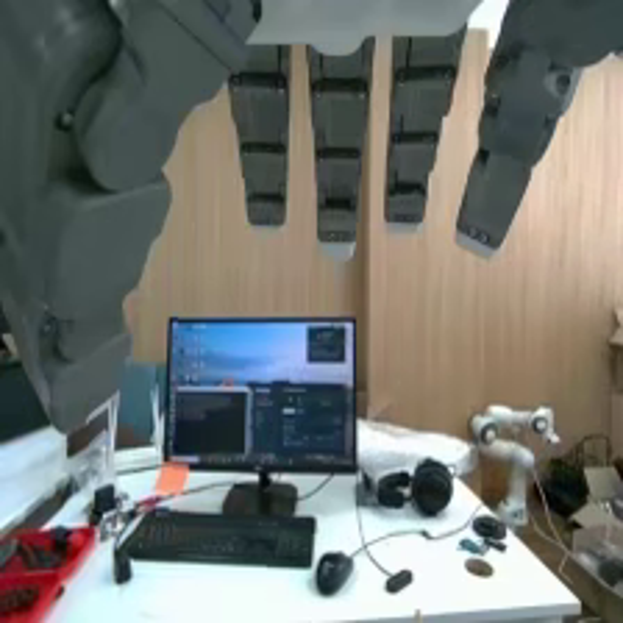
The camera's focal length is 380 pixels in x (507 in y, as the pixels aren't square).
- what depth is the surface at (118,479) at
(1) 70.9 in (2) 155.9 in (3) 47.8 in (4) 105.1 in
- 3
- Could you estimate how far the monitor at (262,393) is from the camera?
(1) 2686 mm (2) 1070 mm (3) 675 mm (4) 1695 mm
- 2
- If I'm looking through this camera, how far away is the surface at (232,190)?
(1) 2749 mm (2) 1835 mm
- 1
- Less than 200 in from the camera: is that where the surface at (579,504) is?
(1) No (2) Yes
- 2
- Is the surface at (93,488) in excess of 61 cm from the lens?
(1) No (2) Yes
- 2
